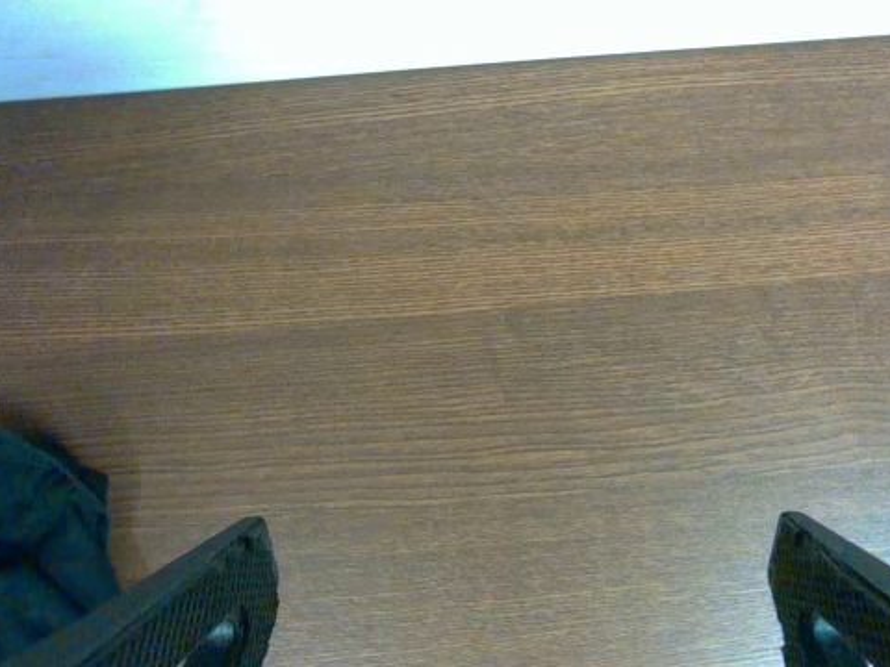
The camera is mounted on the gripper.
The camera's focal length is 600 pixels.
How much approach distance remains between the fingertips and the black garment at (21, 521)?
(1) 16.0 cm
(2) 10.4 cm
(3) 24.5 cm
(1) 16.0 cm
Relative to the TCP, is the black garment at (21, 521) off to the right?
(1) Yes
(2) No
(2) No
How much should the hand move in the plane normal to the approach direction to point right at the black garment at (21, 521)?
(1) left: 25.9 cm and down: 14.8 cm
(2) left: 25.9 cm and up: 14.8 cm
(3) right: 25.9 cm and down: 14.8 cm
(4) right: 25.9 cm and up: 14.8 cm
(1) left: 25.9 cm and down: 14.8 cm
